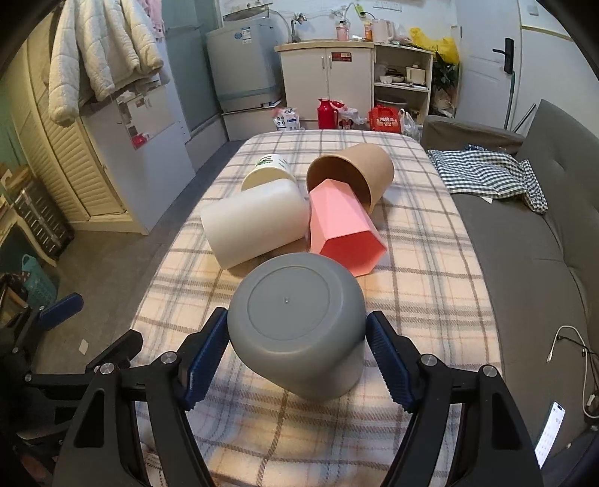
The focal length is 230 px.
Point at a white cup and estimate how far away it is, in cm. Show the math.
Location: (255, 229)
Endpoints: (207, 241), (306, 199)
Size in the image = sqrt((306 - 207)^2 + (241 - 199)^2) = 108 px
Actual size: about 10.4 cm
Depth = focal length * actual size / size in the image = 230 * 10.4 / 108 = 22.1 cm
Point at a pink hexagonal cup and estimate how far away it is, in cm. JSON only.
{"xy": [344, 229], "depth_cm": 18.7}
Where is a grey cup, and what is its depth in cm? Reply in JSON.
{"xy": [300, 326], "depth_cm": 9.1}
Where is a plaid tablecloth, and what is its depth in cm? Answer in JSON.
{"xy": [423, 270], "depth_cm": 22.0}
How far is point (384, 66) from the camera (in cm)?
134.9
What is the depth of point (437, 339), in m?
0.170
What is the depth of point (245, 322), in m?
0.096
